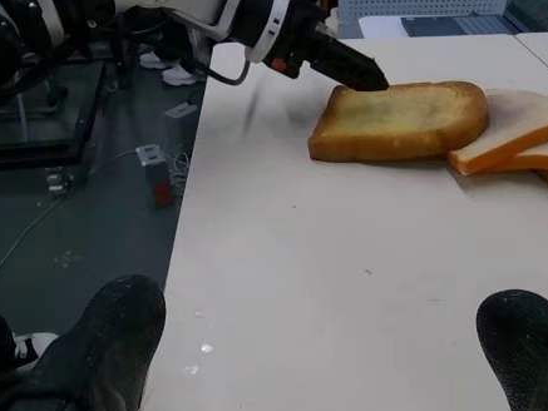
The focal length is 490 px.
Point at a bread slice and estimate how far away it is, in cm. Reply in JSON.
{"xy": [403, 122], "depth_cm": 39.6}
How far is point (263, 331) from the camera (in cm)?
27.9
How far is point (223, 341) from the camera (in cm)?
27.4
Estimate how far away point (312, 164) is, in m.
0.41
